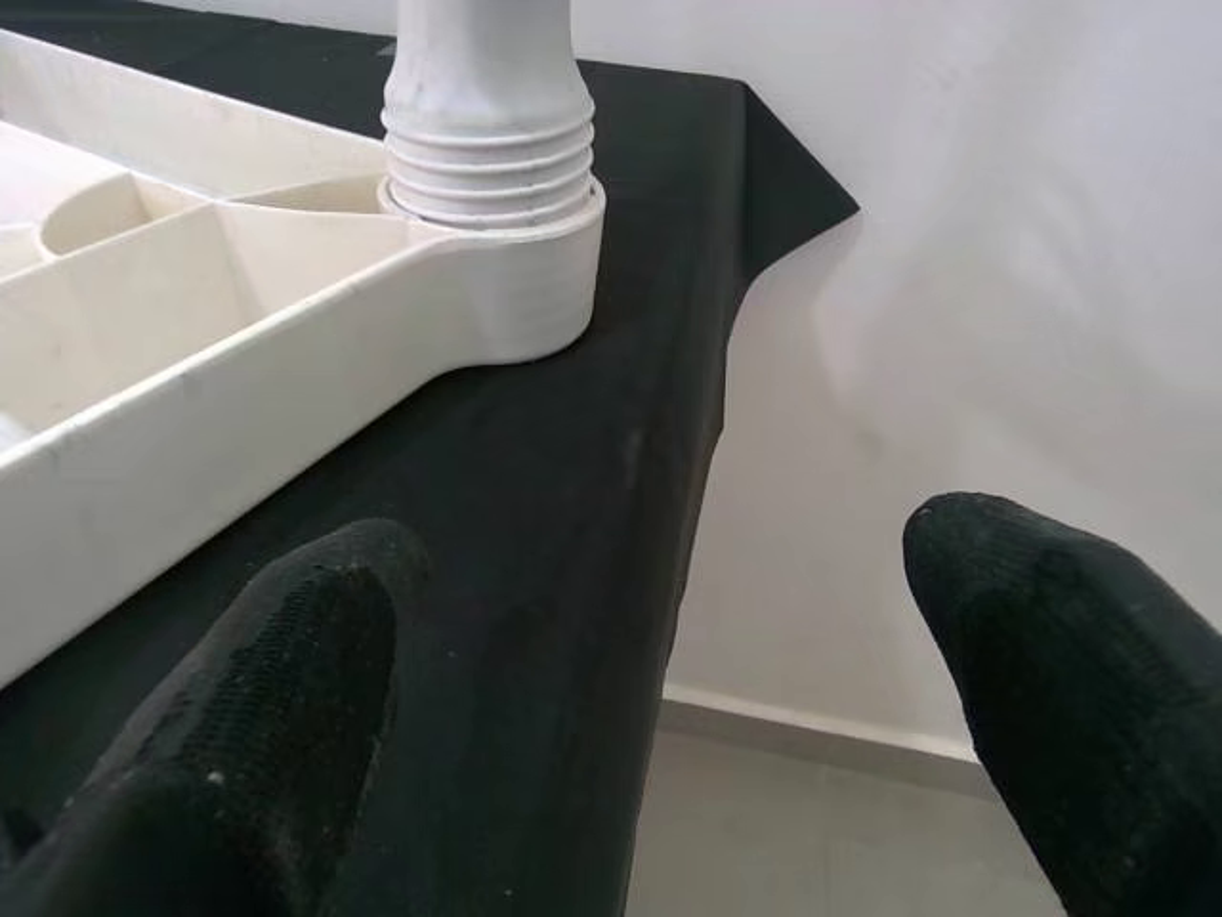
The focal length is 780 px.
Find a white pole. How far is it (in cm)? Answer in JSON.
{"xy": [489, 109], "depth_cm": 22.0}
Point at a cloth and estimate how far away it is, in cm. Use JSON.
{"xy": [545, 478], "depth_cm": 23.1}
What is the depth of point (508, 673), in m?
0.18
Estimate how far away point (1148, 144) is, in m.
0.44
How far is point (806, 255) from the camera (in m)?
0.52
